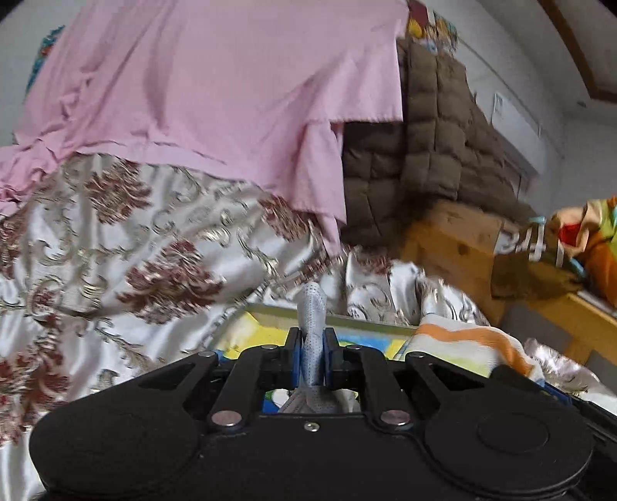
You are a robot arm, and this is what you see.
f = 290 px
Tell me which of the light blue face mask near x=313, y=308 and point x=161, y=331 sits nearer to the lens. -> the light blue face mask near x=313, y=308
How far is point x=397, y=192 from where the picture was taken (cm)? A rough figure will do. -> around 66 cm
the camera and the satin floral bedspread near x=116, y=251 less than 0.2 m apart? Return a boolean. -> false
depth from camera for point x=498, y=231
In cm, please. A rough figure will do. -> around 50 cm
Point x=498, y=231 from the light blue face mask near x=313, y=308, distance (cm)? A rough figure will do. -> around 54 cm
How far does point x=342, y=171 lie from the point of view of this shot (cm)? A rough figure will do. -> around 70 cm
